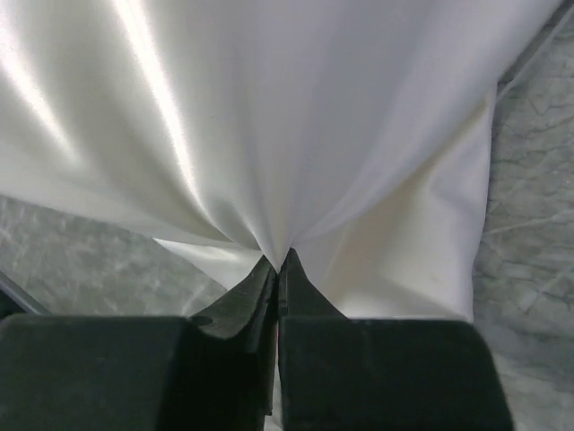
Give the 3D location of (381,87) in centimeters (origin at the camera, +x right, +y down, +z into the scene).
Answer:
(4.3, -6.2, 17.4)

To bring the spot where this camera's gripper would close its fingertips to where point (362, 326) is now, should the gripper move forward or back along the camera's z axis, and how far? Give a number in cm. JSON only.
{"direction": "back", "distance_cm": 11.6}

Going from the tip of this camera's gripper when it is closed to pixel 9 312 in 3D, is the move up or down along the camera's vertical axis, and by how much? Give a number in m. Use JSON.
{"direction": "down", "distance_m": 0.098}

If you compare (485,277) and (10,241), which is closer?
(485,277)

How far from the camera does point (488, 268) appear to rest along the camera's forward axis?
17.6 centimetres

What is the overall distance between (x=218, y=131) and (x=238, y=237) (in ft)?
0.161

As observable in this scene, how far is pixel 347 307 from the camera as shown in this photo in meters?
0.206

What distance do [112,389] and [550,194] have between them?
191 millimetres

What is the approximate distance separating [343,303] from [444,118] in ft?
0.376

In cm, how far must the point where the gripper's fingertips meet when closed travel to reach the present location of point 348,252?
6.9

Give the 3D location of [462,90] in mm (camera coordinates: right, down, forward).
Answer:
(82, -60, 170)

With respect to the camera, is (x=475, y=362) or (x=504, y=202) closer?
(x=475, y=362)

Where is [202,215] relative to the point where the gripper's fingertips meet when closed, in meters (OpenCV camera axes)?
(-0.038, -0.018, 0.016)

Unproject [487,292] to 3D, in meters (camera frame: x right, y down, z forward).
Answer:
(0.097, 0.040, 0.176)

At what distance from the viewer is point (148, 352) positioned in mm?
32

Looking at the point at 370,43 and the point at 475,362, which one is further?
the point at 370,43

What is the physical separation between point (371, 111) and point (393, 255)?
79mm

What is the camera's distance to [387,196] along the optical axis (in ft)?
0.645

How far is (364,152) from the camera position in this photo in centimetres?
17.6

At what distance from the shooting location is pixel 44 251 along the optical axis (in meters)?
0.384

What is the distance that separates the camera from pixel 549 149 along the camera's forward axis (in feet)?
0.533

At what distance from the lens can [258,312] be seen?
0.083 metres

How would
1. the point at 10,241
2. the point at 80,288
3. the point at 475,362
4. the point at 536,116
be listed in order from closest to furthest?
the point at 475,362, the point at 536,116, the point at 80,288, the point at 10,241

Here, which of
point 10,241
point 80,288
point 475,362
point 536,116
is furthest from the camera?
point 10,241

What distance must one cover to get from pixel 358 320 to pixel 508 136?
0.575 ft

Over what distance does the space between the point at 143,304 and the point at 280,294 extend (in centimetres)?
25.1

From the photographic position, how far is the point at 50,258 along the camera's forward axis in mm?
377
